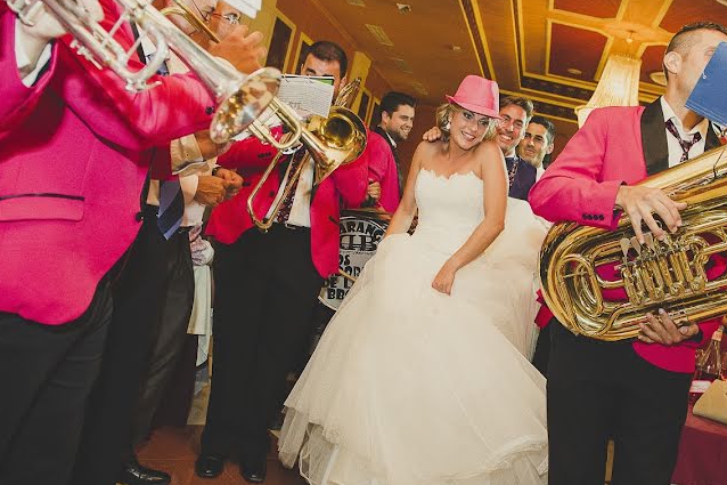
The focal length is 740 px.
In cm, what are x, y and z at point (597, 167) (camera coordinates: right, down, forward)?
(73, -23, 227)

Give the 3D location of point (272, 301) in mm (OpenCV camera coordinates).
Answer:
(-421, 276, 3475)

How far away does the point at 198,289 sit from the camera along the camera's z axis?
4.15 meters

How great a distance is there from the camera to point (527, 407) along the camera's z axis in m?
3.03

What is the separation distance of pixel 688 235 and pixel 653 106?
474 millimetres

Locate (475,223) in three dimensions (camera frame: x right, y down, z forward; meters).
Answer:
(0.55, -0.09, 3.59)

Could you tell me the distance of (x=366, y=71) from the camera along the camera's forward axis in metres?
14.1

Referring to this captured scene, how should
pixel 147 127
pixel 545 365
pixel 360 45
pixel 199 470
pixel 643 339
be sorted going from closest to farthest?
pixel 147 127 < pixel 643 339 < pixel 199 470 < pixel 545 365 < pixel 360 45

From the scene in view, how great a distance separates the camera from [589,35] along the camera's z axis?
962 centimetres

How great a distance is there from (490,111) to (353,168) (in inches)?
27.5

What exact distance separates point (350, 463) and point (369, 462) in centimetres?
10

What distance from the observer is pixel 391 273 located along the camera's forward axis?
334 cm

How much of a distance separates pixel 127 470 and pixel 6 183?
2.05 metres

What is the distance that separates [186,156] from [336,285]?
275 cm

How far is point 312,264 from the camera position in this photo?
3476mm

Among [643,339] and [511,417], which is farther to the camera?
[511,417]

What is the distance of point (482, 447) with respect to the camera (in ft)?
9.54

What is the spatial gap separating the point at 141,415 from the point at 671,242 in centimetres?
232

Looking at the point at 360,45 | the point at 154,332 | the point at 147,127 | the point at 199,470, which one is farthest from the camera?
the point at 360,45

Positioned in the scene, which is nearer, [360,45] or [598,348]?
[598,348]

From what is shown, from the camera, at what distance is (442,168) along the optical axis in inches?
146

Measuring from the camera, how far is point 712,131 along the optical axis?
7.42 feet

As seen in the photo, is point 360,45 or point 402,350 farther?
point 360,45
